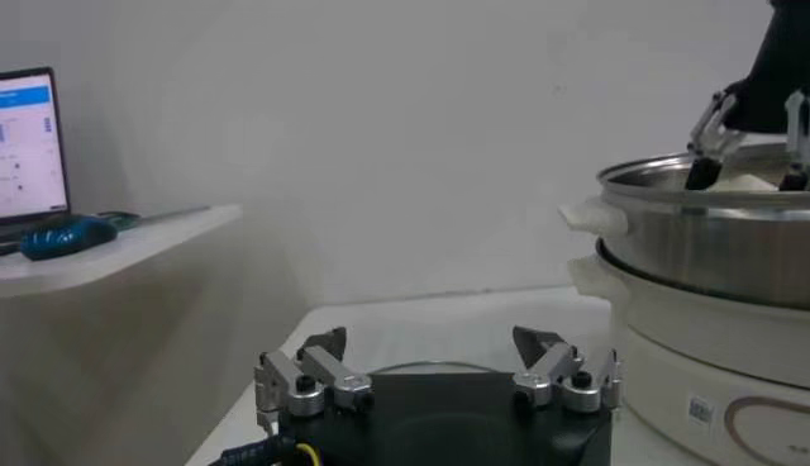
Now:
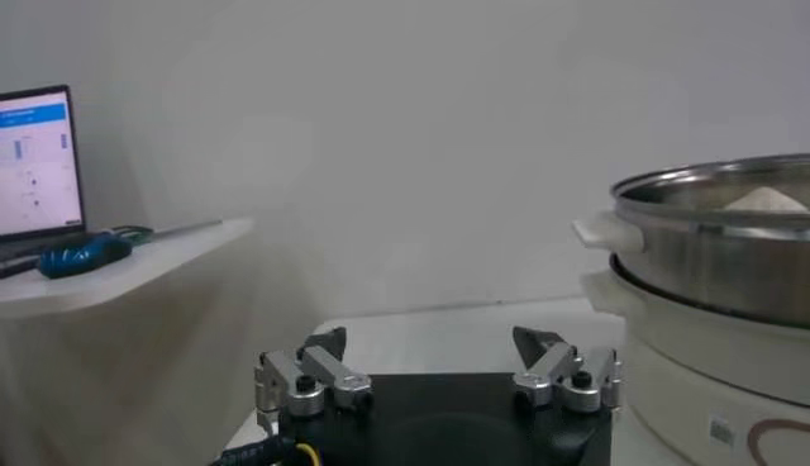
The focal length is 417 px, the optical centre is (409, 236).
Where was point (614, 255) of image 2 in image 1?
[600, 240]
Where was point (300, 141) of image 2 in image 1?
[290, 127]
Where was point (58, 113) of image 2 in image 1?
[42, 96]
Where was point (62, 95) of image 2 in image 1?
[46, 78]
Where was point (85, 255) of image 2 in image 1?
[69, 237]
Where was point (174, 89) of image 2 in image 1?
[161, 73]
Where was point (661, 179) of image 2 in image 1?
[647, 166]
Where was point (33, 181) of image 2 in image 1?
[16, 165]
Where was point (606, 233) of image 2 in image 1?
[592, 217]
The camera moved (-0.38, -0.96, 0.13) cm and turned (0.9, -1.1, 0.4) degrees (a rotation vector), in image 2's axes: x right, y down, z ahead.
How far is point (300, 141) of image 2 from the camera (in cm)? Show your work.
Same point in image 1: (290, 127)
Lens distortion: small
With the camera's turn undone = (290, 127) rotated by (-0.9, 1.1, -0.4) degrees = (298, 135)
Disparity in y = 135 − 141 = -6 px, too small to triangulate
Depth by eye ≈ 70.6 cm
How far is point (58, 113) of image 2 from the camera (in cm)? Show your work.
Same point in image 1: (42, 96)
Lens distortion: small
With the camera's turn undone = (42, 96) rotated by (-0.9, 1.1, -0.4) degrees = (57, 108)
Disparity in y = 108 − 113 = -5 px, too small to triangulate
Depth by eye ≈ 67.6 cm
